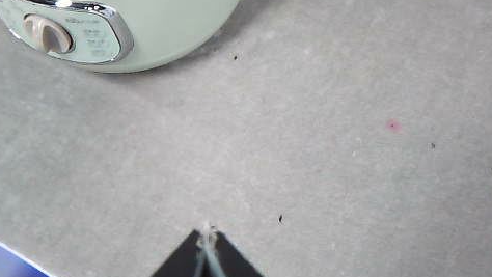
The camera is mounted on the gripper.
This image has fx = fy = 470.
Question: Check the length of the knob.
Answer: 4.1 cm

